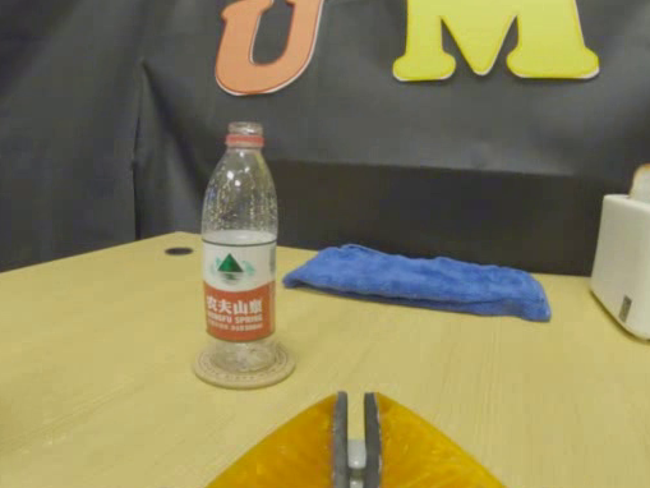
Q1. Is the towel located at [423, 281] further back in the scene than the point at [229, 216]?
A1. yes

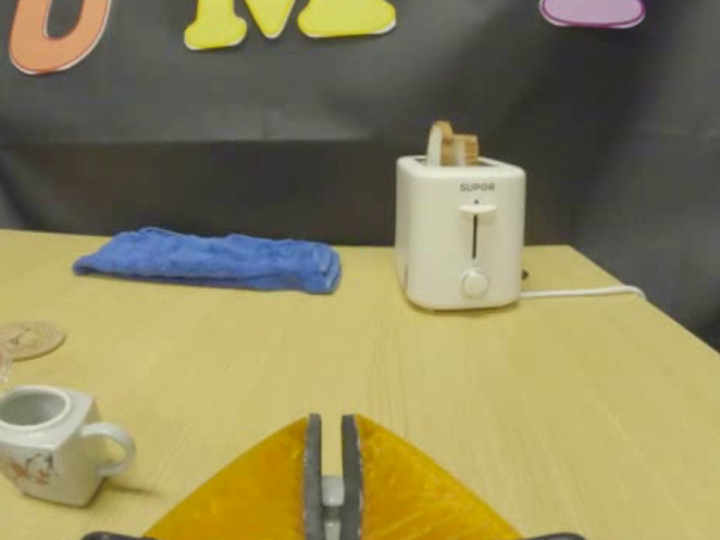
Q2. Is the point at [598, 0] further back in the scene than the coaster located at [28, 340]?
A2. yes

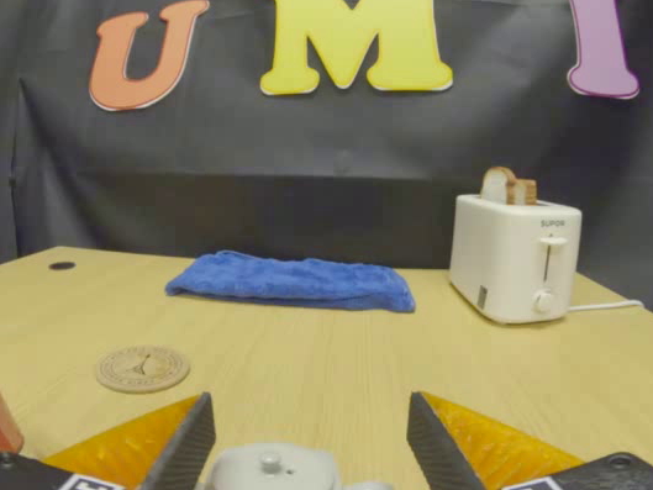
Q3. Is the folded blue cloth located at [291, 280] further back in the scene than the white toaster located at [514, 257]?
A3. yes

